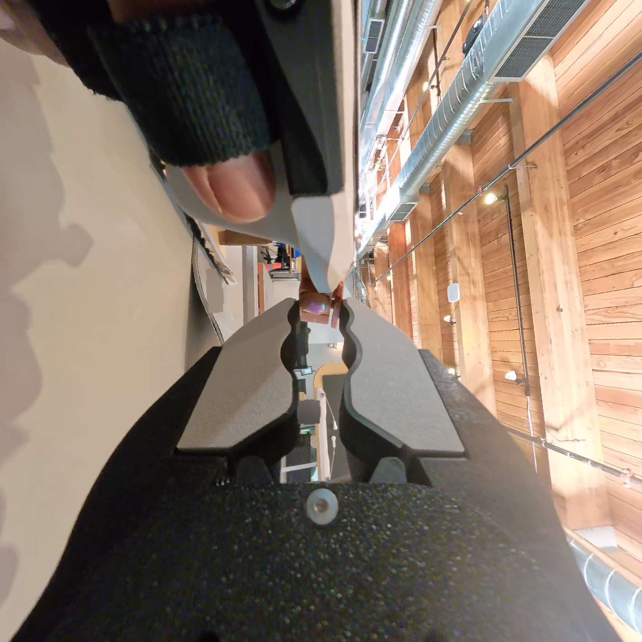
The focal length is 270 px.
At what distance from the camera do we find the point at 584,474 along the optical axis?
2270 millimetres

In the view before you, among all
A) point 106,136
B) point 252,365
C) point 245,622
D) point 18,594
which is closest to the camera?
point 245,622

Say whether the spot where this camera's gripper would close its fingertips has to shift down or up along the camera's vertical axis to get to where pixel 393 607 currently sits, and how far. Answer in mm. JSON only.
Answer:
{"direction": "down", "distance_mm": 51}

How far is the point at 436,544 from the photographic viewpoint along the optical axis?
0.045 m

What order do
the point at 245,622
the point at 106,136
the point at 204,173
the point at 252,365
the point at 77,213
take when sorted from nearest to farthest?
the point at 245,622 → the point at 204,173 → the point at 252,365 → the point at 77,213 → the point at 106,136

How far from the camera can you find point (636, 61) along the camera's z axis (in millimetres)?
1529

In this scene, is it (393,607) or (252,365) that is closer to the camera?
(393,607)

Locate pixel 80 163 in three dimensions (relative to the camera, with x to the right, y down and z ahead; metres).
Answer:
(-0.130, -0.086, 0.146)

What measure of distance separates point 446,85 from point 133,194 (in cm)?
534.6

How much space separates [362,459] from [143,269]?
0.207 metres

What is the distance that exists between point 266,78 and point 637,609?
2667 millimetres

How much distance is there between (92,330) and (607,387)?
3313 millimetres

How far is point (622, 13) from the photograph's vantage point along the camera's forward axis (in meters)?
2.039

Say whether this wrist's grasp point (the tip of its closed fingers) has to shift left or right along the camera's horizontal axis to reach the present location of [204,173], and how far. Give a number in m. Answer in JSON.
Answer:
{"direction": "left", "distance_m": 0.028}

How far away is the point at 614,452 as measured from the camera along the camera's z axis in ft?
7.235

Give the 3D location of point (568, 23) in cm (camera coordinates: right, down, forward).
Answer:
(172.7, -207.0, 187.6)

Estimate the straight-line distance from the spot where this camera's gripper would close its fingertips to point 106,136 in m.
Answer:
0.170

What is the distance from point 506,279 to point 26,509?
4.033m

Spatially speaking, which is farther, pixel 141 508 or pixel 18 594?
pixel 18 594

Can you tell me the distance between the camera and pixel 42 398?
0.393ft

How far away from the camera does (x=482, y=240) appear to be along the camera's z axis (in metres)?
3.703

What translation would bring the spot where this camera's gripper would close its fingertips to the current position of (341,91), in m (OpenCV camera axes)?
(0.004, -0.036, -0.091)

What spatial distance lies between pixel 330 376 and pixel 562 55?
3.854m

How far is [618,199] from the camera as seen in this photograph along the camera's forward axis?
83.04 inches

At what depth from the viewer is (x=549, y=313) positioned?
2367 millimetres

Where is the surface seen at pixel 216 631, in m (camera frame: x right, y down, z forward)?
(-0.014, 0.043, 0.037)

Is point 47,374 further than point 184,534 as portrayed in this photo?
Yes
